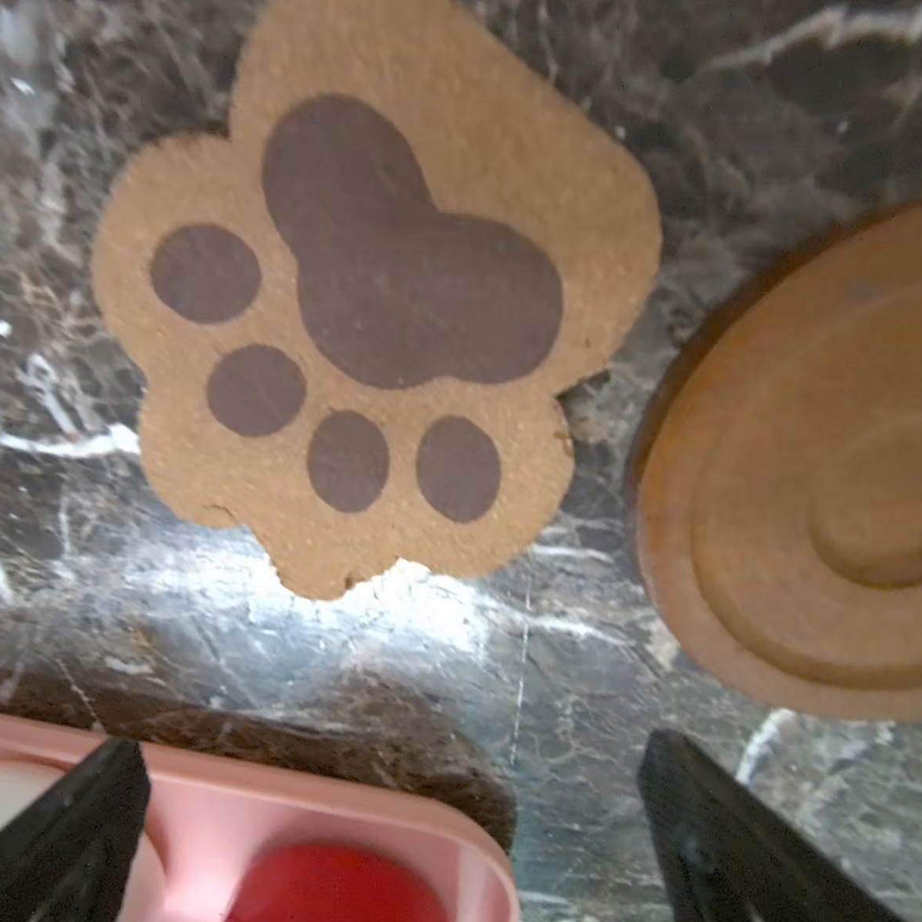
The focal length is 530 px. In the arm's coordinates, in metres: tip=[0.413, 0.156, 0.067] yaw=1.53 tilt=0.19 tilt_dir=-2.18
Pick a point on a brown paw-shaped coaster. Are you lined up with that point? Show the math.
Brown paw-shaped coaster: pixel (371, 271)
Where the gripper would land: (419, 589)
Gap right in the picture ≈ -0.010 m
Gap up in the picture ≈ 0.077 m
Picture right, in the arm's axes = (cos(yaw), sin(yaw)) = (cos(1.53), sin(1.53)) = (0.041, 0.999)
Picture up, in the arm's axes = (-sin(yaw), cos(yaw)) = (-0.999, 0.041)
Move = gap right × picture right + gap up × picture up = -0.010 × (0.041, 0.999) + 0.077 × (-0.999, 0.041) = (-0.077, -0.007) m
Target = tip + move = (0.413, 0.156) + (-0.077, -0.007) = (0.336, 0.149) m
Distance to move = √((-0.077)² + (-0.007)²) = 0.077 m
Lined up (within 0.02 m)? 0.077 ≥ 0.02, so no
